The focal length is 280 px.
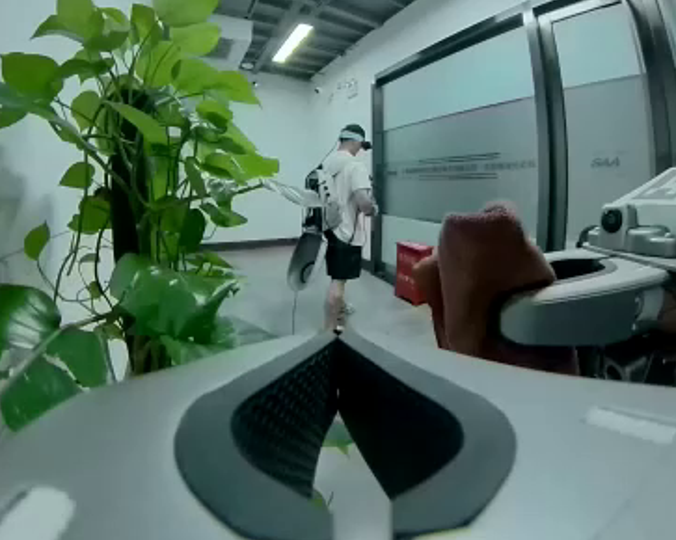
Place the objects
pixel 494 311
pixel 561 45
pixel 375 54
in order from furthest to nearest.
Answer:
1. pixel 375 54
2. pixel 561 45
3. pixel 494 311

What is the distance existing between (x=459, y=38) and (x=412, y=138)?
3.824ft

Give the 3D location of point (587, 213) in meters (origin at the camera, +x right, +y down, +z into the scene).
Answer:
(1.717, -0.288, 1.538)

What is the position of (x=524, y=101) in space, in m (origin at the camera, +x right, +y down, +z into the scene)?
(1.515, -1.255, 1.711)

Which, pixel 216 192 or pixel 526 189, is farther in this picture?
pixel 526 189

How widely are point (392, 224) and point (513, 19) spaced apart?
2.479 m

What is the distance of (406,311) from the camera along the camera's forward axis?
2741mm

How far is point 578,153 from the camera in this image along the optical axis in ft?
4.832

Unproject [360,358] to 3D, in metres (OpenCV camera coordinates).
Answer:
(0.007, 0.030, 0.097)

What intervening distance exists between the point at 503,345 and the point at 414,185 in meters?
3.045

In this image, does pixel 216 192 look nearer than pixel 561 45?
Yes

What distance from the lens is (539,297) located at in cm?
12.2

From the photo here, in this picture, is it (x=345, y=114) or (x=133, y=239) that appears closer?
(x=133, y=239)

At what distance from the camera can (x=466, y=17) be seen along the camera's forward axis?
1.761 meters

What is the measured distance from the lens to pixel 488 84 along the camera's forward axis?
6.257 feet

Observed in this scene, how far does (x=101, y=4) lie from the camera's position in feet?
1.894

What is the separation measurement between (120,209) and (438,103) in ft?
9.476

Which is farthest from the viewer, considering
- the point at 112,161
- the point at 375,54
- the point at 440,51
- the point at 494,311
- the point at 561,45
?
the point at 375,54

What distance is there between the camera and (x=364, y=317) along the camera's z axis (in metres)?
2.660

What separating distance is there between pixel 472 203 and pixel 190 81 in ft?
8.076

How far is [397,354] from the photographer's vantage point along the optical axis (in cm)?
9.1

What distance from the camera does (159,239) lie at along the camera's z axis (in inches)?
19.30

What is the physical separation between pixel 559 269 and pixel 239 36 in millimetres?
3312
